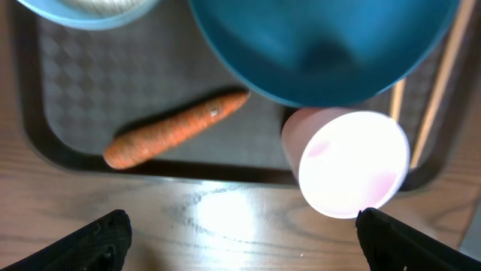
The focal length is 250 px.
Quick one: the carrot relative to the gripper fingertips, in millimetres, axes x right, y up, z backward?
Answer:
(-75, 30, -104)
